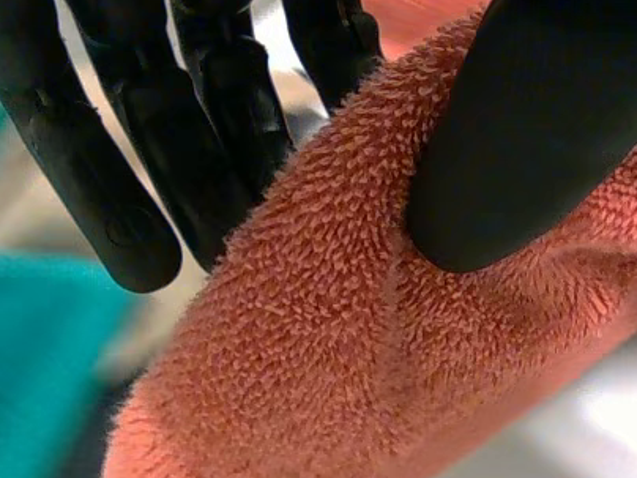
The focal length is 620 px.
Query: Check whether the distance from the camera to the surface at (177, 295) is below 0.11 m. (yes/no)
Result: no
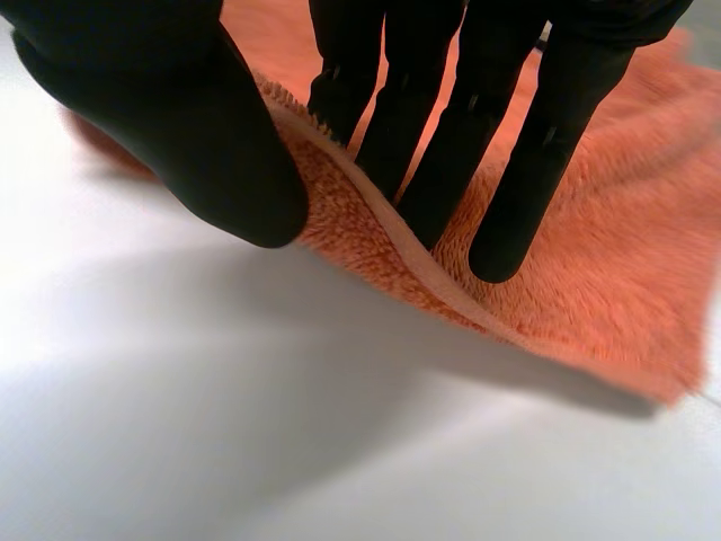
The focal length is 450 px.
Query: Check whether the distance from the camera to the surface at (506, 246) is below 0.26 m. (yes/no)
Result: yes
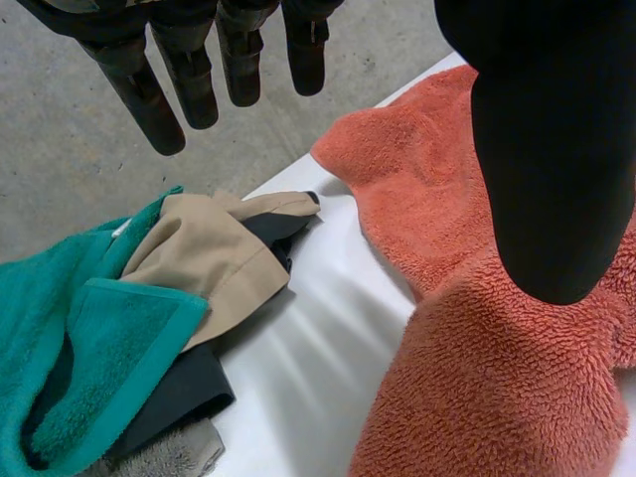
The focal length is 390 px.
Query: Check whether the distance from the camera to the surface at (185, 262) is below 0.6 m. (yes/no)
Result: yes
